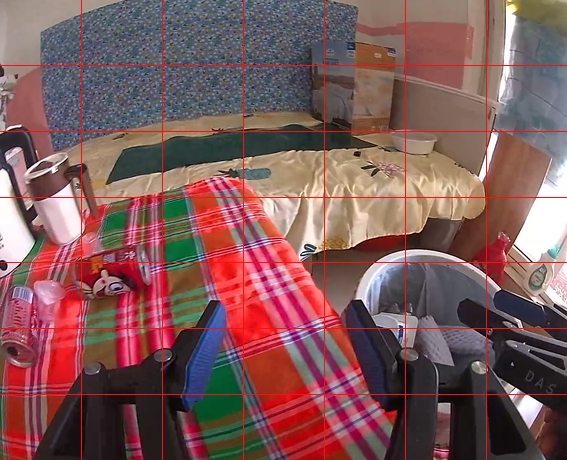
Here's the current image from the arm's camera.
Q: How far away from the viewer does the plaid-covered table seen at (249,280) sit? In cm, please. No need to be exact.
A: 27 cm.
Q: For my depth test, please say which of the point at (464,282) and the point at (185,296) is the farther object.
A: The point at (464,282).
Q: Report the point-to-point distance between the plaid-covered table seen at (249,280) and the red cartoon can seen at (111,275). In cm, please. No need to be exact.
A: 15 cm.
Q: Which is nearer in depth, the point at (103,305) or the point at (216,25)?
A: The point at (103,305).
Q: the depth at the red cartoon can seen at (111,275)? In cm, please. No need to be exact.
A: 22 cm.
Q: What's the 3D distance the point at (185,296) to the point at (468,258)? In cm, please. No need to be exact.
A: 125 cm.
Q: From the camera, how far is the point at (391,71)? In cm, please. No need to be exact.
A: 108 cm.
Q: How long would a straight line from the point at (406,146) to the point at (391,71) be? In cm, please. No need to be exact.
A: 47 cm.
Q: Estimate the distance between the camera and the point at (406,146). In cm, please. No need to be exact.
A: 103 cm.
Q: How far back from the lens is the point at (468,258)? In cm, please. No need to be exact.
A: 99 cm.
